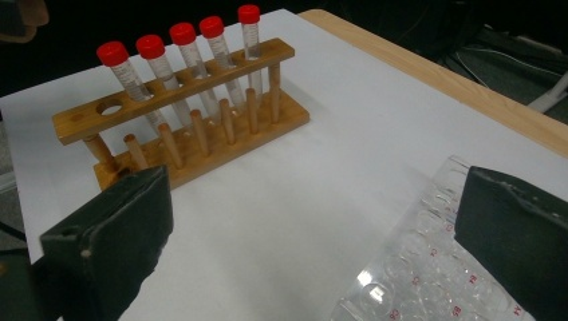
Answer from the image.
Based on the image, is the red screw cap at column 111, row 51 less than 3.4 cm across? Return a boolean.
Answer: True
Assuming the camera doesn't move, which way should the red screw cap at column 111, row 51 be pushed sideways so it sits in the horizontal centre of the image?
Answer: Right.
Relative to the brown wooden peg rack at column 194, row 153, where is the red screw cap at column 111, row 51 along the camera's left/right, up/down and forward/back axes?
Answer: 4.0 cm left / 7.8 cm up / 8.6 cm back.
